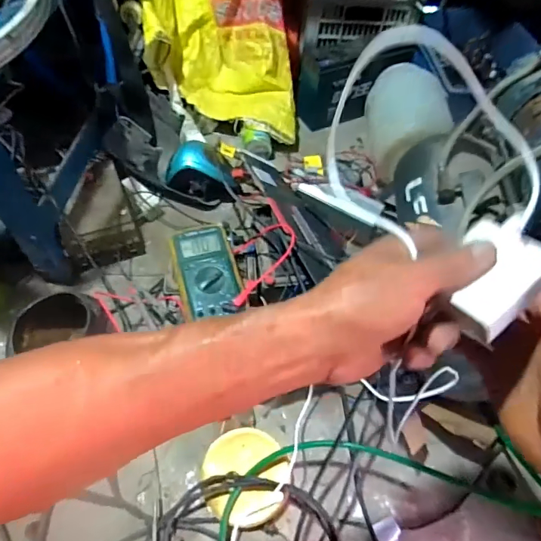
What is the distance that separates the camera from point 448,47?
0.28 metres

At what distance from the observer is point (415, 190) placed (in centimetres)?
76.9

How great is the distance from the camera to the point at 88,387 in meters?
0.23

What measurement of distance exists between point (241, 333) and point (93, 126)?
2.311 ft

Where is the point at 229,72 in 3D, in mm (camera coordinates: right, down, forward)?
(-104, -499, 1091)

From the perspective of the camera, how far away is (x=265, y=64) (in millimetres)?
1003

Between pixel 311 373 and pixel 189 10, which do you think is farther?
pixel 189 10

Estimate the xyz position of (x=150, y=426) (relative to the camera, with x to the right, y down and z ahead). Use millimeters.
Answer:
(-67, 88, 244)

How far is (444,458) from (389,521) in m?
0.14

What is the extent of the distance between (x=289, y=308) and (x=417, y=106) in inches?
31.25

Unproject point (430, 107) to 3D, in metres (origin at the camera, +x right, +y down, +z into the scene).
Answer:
(0.327, -0.333, 0.887)

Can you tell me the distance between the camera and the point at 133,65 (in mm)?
834

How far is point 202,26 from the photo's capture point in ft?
3.39

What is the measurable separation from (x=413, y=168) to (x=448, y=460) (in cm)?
50.2

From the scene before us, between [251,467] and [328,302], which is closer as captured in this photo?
[328,302]

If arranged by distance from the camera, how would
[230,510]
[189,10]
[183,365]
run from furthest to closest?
[189,10] → [230,510] → [183,365]

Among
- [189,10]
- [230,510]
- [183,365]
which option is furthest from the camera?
[189,10]

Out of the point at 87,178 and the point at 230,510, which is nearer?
the point at 230,510

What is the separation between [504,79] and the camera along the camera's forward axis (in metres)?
0.66

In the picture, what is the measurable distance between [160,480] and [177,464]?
31mm

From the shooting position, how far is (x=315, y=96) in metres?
1.05

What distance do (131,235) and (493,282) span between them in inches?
26.80

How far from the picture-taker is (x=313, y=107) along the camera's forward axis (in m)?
1.08
